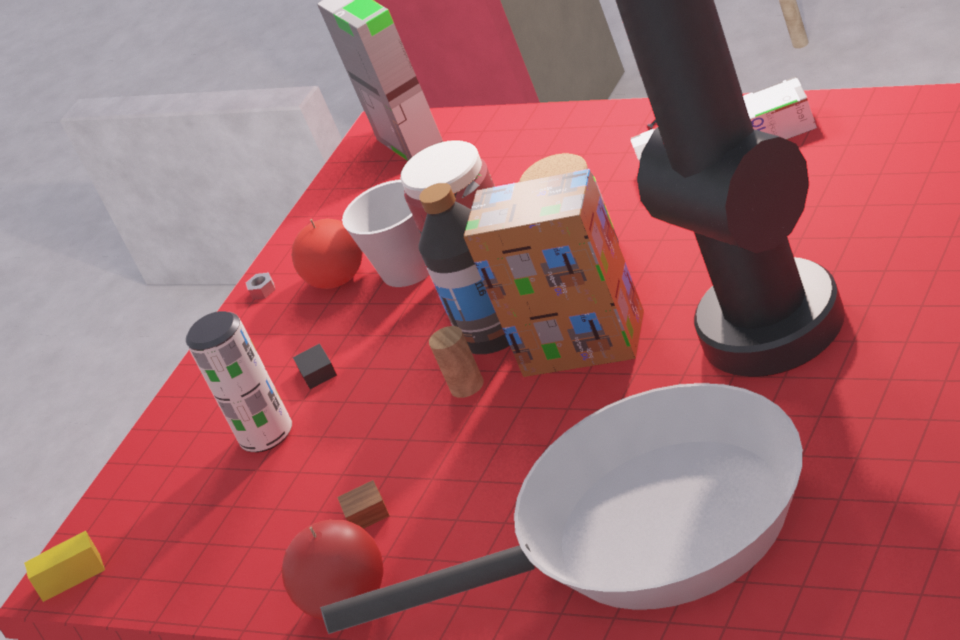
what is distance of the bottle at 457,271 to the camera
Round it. 2.1 m
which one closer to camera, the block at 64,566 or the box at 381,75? The block
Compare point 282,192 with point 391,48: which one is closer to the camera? Point 391,48
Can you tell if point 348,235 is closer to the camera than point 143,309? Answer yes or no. Yes
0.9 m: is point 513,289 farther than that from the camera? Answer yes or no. Yes
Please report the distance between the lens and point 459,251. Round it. 2.1 m
